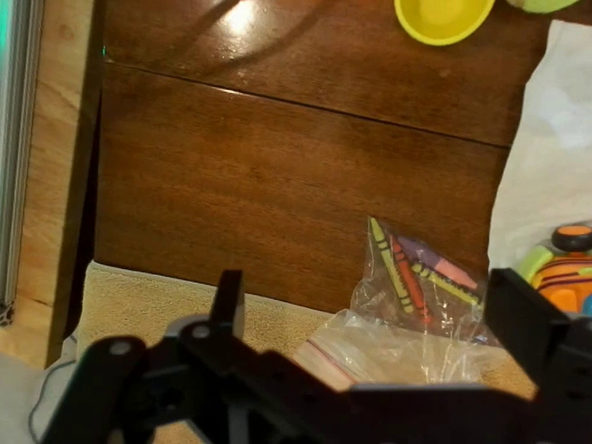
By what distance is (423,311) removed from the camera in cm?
36.4

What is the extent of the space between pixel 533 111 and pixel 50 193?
44.4 centimetres

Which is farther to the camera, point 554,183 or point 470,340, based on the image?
point 470,340

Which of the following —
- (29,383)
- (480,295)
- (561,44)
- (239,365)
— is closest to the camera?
(239,365)

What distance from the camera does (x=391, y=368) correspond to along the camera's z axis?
0.368 m

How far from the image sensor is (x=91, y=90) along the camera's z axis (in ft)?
1.438

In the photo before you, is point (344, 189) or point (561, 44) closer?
point (561, 44)

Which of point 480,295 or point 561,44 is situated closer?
point 561,44

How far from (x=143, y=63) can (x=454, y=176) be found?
257mm

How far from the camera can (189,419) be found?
116 millimetres

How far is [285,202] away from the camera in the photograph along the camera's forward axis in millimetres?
370

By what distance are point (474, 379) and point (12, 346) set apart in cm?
51.1

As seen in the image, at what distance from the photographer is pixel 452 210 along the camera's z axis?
1.134ft

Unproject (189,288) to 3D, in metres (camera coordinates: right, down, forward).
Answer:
(-0.098, 0.062, 0.413)

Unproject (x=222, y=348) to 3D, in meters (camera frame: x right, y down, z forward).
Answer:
(-0.018, 0.031, 0.109)

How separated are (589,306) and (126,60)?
384 millimetres

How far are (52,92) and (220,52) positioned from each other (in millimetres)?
204

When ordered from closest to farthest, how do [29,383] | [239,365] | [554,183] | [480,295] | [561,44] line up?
[239,365] → [561,44] → [554,183] → [480,295] → [29,383]

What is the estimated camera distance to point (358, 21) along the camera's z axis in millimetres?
319

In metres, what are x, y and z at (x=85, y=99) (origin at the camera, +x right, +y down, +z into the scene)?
(-0.205, -0.119, 0.437)

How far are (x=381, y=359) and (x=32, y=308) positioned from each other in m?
0.396

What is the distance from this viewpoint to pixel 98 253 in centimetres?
42.3

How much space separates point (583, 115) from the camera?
30.1 centimetres
